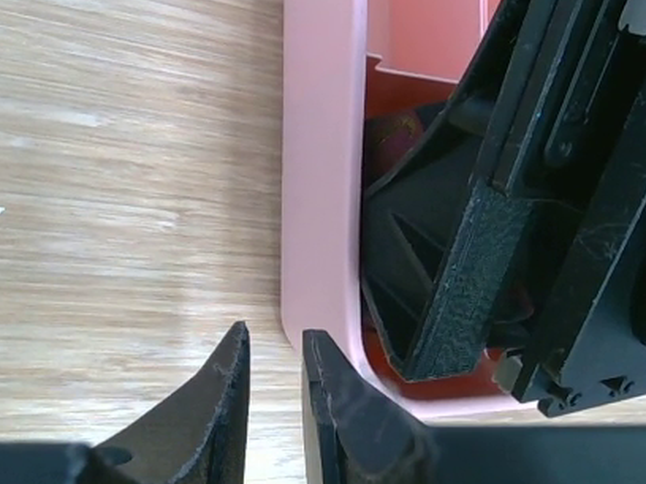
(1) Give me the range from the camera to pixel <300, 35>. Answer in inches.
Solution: 9.8 in, roughly.
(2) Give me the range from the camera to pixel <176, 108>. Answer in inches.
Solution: 10.0 in, roughly.
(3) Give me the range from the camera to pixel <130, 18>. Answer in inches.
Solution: 9.8 in, roughly.
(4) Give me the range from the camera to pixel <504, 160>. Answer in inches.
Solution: 4.9 in, roughly.
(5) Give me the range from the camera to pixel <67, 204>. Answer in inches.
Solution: 9.1 in, roughly.
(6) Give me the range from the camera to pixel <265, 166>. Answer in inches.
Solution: 10.6 in, roughly.
